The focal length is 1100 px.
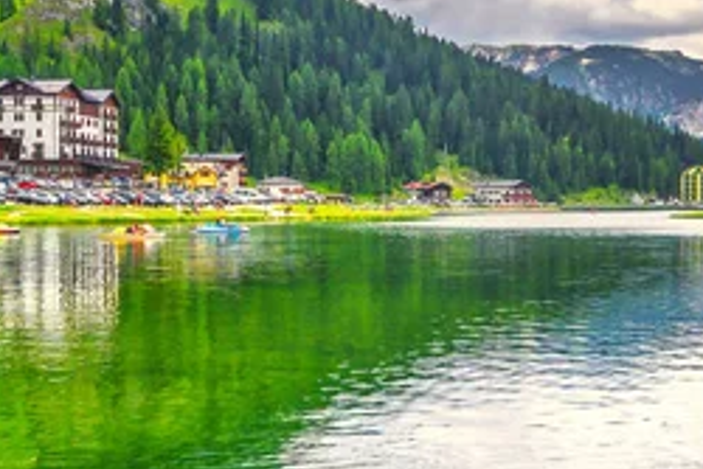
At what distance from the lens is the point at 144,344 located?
4720 centimetres

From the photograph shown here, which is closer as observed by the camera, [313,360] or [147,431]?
[147,431]

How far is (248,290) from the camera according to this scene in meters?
69.9

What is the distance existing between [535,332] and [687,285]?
96.0 ft

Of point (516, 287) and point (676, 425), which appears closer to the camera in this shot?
point (676, 425)

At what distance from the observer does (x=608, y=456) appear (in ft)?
93.1

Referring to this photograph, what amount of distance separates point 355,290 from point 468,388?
33.1 metres

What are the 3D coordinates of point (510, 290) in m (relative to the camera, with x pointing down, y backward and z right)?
(3.76, -72.41, 10.53)

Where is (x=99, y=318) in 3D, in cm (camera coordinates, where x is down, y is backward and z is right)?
(420, -5493, -1239)

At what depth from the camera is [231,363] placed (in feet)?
139

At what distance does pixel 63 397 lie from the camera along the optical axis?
35.7m

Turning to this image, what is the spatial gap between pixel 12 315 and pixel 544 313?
27667mm

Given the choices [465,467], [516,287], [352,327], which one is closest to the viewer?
[465,467]

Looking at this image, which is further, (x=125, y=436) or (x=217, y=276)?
(x=217, y=276)

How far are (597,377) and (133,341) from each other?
20.1 m

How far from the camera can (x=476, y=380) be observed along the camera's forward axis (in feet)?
129

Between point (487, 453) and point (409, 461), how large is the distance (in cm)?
234

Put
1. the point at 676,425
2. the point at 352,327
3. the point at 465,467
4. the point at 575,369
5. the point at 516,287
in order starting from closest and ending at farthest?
the point at 465,467
the point at 676,425
the point at 575,369
the point at 352,327
the point at 516,287

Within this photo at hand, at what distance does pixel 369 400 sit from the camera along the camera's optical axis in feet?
117

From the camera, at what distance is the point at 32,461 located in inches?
1096

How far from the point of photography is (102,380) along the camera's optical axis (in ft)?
127

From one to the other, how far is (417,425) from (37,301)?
116 feet

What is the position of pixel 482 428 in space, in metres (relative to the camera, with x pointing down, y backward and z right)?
(5.61, -31.57, 3.78)
